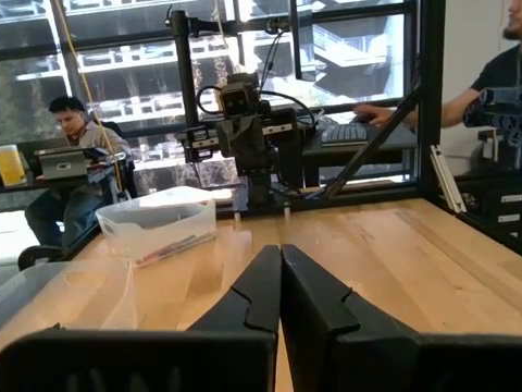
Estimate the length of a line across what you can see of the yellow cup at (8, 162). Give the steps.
Real size: about 21.9 cm
Edges: (3, 146), (17, 186)
Apparent size = sqrt((17 - 3)^2 + (186 - 146)^2) = 42 px
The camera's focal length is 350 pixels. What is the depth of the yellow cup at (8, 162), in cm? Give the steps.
Depth = focal length * real size / apparent size = 350 * 21.9 / 42 = 182.5 cm
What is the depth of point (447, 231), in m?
0.590
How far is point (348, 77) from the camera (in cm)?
334.9
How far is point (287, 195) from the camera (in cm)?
79.3
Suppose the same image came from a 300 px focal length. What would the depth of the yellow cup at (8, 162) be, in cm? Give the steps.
Depth = focal length * real size / apparent size = 300 * 21.9 / 42 = 156.4 cm
